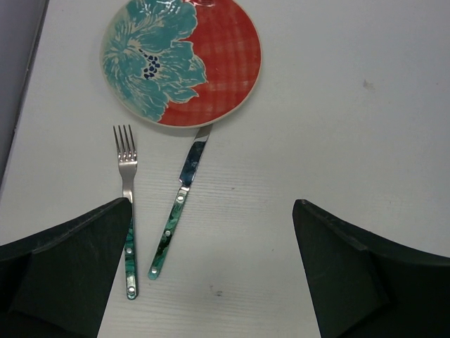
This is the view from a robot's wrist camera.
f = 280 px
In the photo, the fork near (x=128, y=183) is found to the left of the gripper.
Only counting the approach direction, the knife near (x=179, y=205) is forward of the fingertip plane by 4.2 inches.
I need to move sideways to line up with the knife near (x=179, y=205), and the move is 1.9 inches left.
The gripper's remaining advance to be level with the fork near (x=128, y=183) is 5.2 inches.
